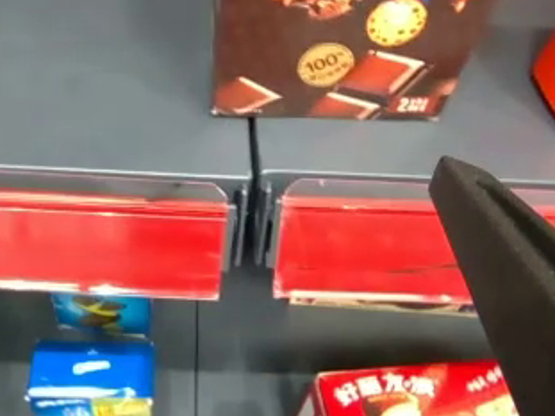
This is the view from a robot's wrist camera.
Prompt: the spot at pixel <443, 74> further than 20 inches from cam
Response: no

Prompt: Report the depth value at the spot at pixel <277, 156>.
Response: In camera coordinates, the spot at pixel <277, 156> has a depth of 8.4 inches.

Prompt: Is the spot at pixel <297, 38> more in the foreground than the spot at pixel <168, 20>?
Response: yes

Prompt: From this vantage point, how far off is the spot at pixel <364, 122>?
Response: Measured from the camera, the spot at pixel <364, 122> is 9.0 inches away.

